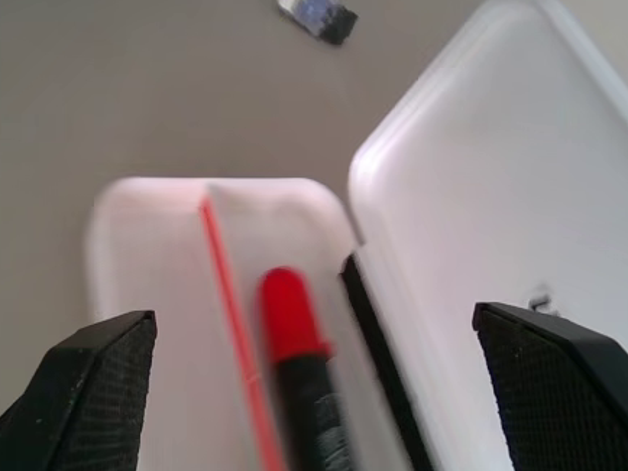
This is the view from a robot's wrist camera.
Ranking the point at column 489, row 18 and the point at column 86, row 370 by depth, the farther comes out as the point at column 489, row 18.
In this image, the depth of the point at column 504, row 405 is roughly 0.095 m.
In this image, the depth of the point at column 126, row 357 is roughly 0.085 m.
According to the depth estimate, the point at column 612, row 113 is 0.155 m from the camera.
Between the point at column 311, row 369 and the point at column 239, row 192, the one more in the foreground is the point at column 311, row 369.
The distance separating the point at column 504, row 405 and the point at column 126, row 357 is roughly 0.062 m.
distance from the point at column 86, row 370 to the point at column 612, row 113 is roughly 0.143 m
